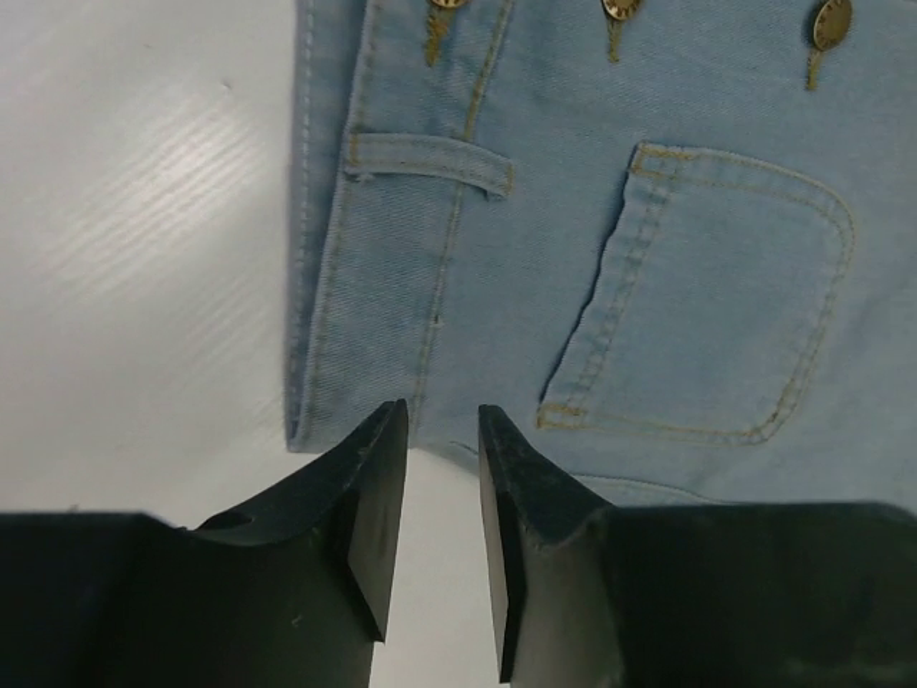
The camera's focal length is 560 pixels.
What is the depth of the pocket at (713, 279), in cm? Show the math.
Physical size ≈ 12.2 cm
Edges: (659, 435), (756, 161)
Apparent size = sqrt((756 - 659)^2 + (435 - 161)^2) = 291 px
Depth = focal length * physical size / apparent size = 560 * 12.2 / 291 = 23.5 cm
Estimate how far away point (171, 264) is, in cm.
18.3
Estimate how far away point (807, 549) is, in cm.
3.2
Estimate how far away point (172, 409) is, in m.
0.199
